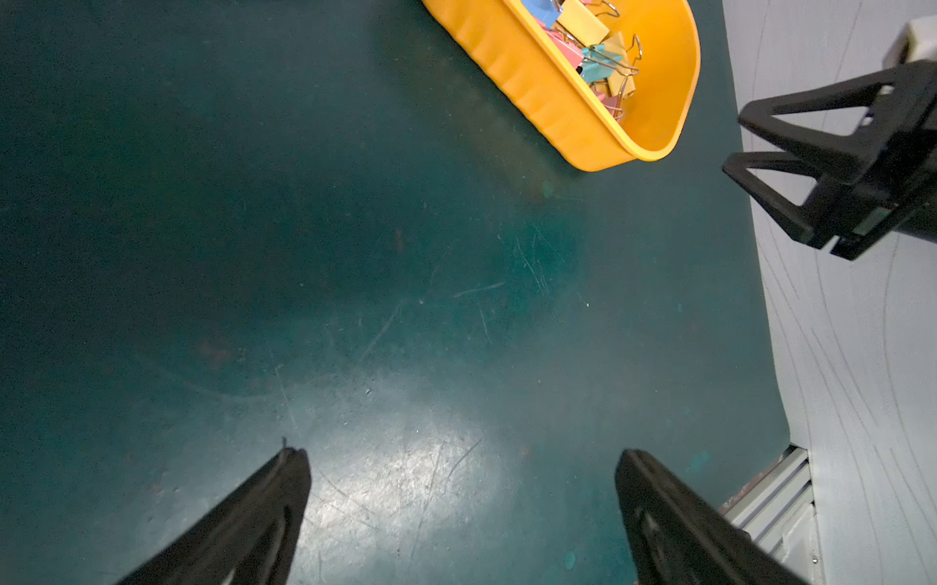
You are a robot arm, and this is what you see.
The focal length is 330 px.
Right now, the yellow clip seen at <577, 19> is 333 mm from the gripper tips.
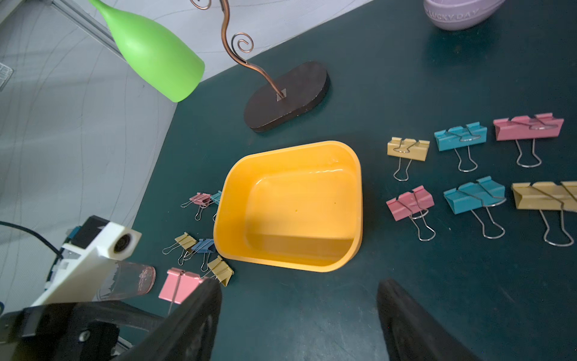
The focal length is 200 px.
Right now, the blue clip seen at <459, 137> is 299 mm from the gripper tips.
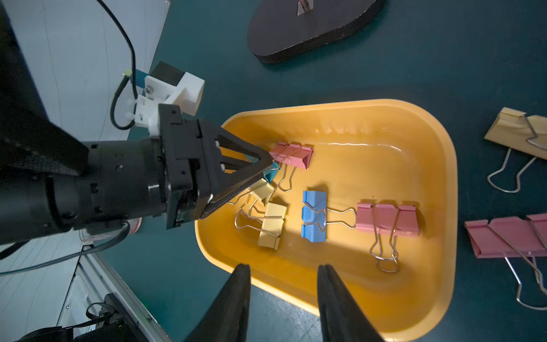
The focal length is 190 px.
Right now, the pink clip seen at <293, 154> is 169 mm from the gripper tips.
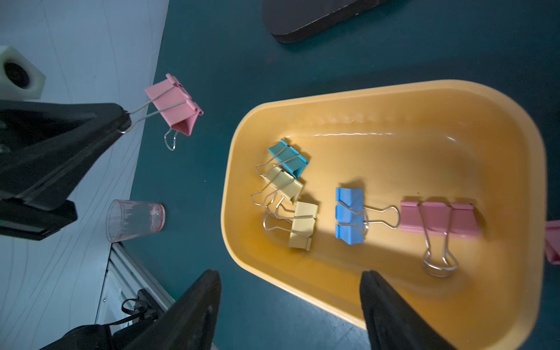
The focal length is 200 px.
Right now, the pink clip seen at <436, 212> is 149 mm from the gripper tips.
